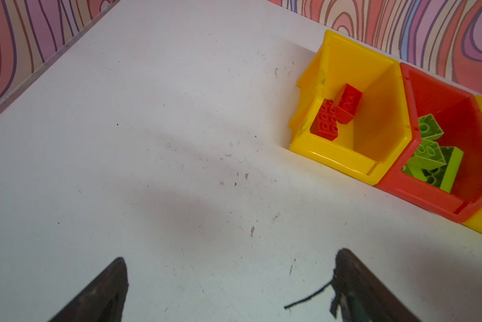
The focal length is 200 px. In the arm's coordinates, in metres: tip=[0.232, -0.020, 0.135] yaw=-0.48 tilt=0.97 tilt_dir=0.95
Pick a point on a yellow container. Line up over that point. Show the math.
Yellow container: at (366, 148)
Spot straight below the gripper: (186, 271)
Gap right in the picture: about 0.241 m
Gap up in the picture: about 0.141 m
Picture right, in the arm's axes = (cos(yaw), sin(yaw)) = (cos(-0.48), sin(-0.48)) = (0.887, -0.462)
Picture up, in the arm's axes = (-sin(yaw), cos(yaw)) = (0.462, 0.887)
Move = gap right * picture right + gap up * picture up = 0.241 * (0.887, -0.462) + 0.141 * (0.462, 0.887) = (0.279, 0.014) m
Target = tip + move = (0.232, -0.020) + (0.279, 0.014) = (0.511, -0.006) m
Distance to move = sqrt(0.279^2 + 0.014^2) = 0.279 m
Lined up to begin with (within 0.02 m)? 0.279 >= 0.02, so no
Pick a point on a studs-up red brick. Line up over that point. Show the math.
Studs-up red brick: at (348, 97)
Spot straight below the gripper: (186, 271)
Gap right in the picture: about 0.248 m
Gap up in the picture: about 0.234 m
Picture right, in the arm's axes = (cos(yaw), sin(yaw)) = (cos(-0.48), sin(-0.48)) = (0.887, -0.462)
Picture up, in the arm's axes = (-sin(yaw), cos(yaw)) = (0.462, 0.887)
Move = gap right * picture right + gap up * picture up = 0.248 * (0.887, -0.462) + 0.234 * (0.462, 0.887) = (0.328, 0.093) m
Target = tip + move = (0.232, -0.020) + (0.328, 0.093) = (0.560, 0.073) m
Distance to move = sqrt(0.328^2 + 0.093^2) = 0.341 m
Lined up to begin with (within 0.02 m)? 0.341 >= 0.02, so no
